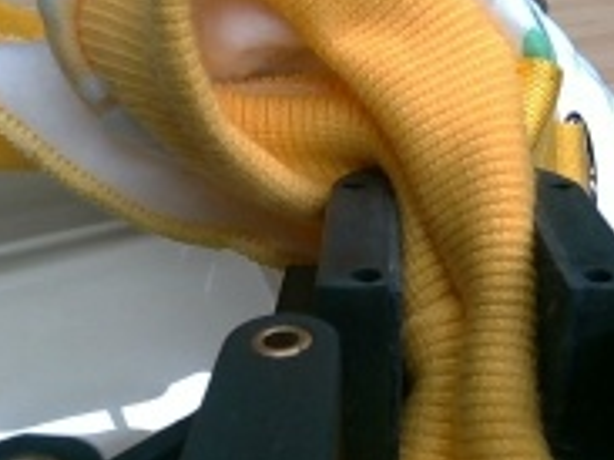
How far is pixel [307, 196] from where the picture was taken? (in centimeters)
about 10.1 cm
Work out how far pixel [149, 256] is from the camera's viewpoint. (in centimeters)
about 31.0 cm
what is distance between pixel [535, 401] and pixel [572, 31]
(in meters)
about 0.464 m
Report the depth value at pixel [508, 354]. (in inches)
about 3.2 in
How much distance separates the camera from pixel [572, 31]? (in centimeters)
about 48.6 cm
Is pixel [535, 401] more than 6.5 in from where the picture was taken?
no
